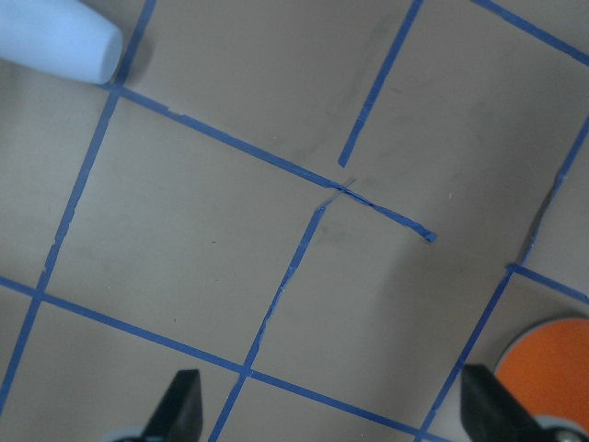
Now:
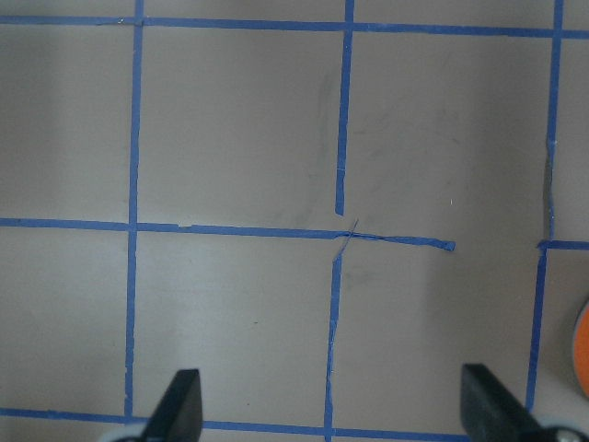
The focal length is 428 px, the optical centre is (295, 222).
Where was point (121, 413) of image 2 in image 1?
[34, 286]
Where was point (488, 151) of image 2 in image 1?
[503, 160]
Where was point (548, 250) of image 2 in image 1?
[514, 274]
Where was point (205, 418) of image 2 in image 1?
[124, 319]
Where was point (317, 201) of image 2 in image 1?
[324, 142]
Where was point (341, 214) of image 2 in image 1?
[343, 165]
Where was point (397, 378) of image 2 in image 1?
[330, 342]
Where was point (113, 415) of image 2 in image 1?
[24, 285]
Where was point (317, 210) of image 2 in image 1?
[321, 152]
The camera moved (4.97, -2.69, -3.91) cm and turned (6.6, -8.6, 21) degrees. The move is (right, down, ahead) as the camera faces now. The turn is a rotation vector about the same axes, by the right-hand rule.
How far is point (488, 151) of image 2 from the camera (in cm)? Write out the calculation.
Match in image 1: (503, 160)
Lens distortion: small
Without the rotation = (503, 160) rotated by (-6.6, 8.6, -21) degrees = (552, 119)
Disparity in x = 552 - 488 = 64 px
Pixels from centre = 552 - 295 = 257 px
Depth = (focal length · move right - pixels from centre · move ahead) / disparity = (428 · 4.97 - 257 · (-3.91)) / 64 = (2127.16 - (-1004.87)) / 64 = 3132.03 / 64 = 48.9 cm
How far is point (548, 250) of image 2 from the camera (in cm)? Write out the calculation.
Match in image 1: (514, 274)
Lens distortion: small
Without the rotation = (514, 274) rotated by (-6.6, 8.6, -21) degrees = (618, 227)
Disparity in x = 618 - 548 = 70 px
Pixels from centre = 618 - 295 = 323 px
Depth = (focal length · move right - pixels from centre · move ahead) / disparity = (428 · 4.97 - 323 · (-3.91)) / 70 = (2127.16 - (-1262.93)) / 70 = 3390.09 / 70 = 48.4 cm
